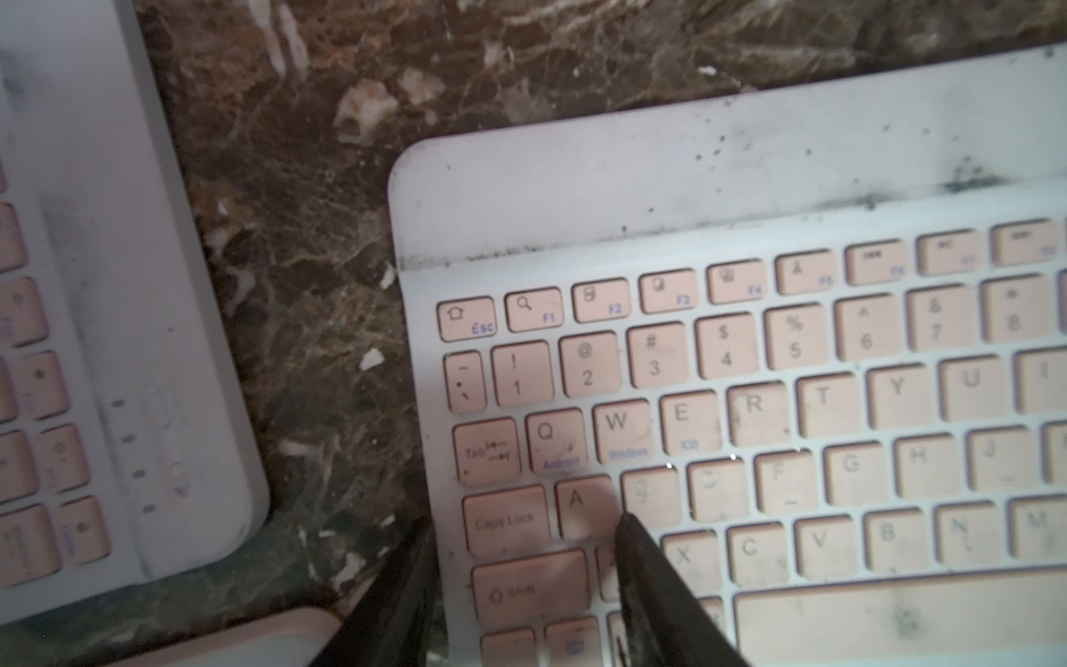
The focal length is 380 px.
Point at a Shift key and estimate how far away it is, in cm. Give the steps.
Location: (535, 589)
Endpoints: (474, 599), (588, 580)
Span in pixels = √((588 - 474)² + (599 - 580)²) = 116 px
True span ≈ 2.8 cm
Distance from the camera = focal length × true span / span in pixels = 380 × 2.8 / 116 = 9.2 cm
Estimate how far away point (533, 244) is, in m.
0.092
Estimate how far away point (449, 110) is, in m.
0.092
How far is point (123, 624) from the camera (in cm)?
9.2
